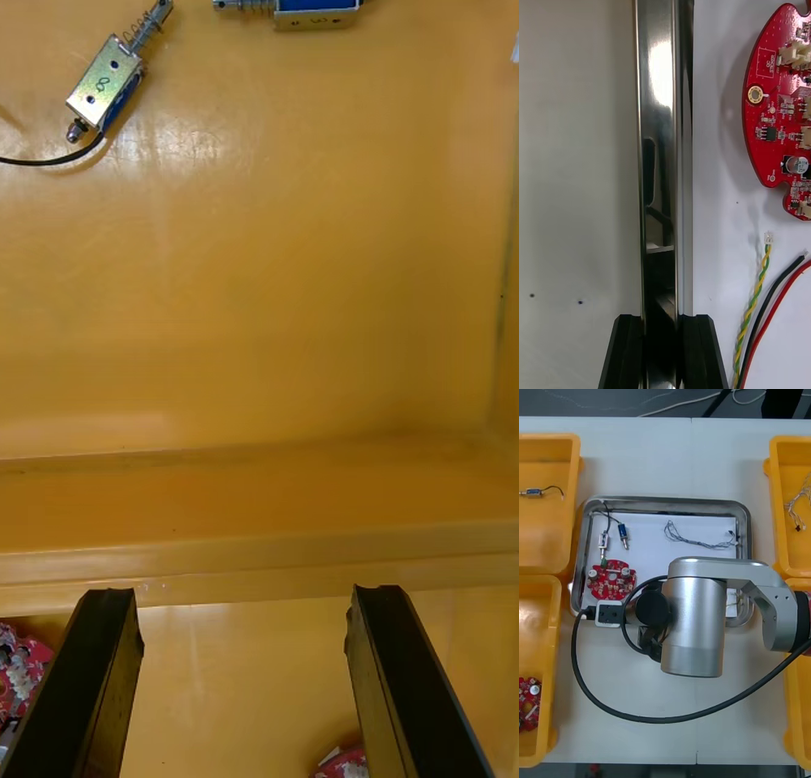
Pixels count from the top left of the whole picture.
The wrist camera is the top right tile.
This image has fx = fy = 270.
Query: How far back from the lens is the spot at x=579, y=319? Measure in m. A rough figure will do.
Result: Roughly 0.13 m from the viewpoint.
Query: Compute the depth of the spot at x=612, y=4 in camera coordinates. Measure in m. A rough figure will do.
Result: The spot at x=612, y=4 sits about 0.11 m away.
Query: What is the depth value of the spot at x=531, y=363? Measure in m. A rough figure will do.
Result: Around 0.13 m.
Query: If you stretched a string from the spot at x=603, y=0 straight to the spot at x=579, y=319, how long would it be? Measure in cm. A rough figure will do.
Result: I get 14 cm.
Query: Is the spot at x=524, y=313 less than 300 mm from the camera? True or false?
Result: true
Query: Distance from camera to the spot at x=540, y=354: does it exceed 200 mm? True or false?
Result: false
